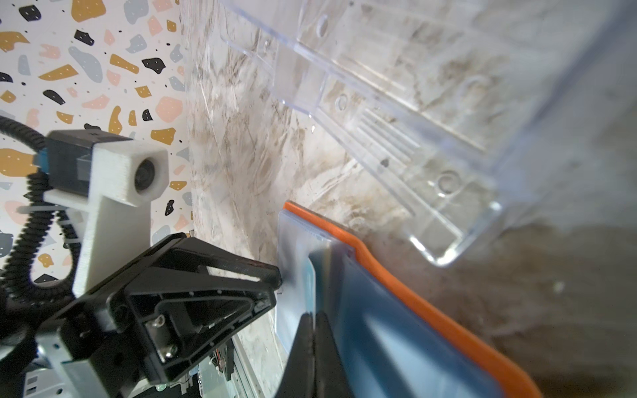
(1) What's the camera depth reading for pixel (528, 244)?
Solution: 6.0 cm
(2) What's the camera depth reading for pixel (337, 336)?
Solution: 11.4 cm
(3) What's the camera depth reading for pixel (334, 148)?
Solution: 12.0 cm
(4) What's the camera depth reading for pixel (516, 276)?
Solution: 6.3 cm
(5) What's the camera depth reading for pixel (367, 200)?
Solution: 10.4 cm
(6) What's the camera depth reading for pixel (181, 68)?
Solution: 55.4 cm
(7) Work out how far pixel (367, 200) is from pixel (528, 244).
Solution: 5.6 cm
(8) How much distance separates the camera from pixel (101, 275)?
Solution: 13.3 cm
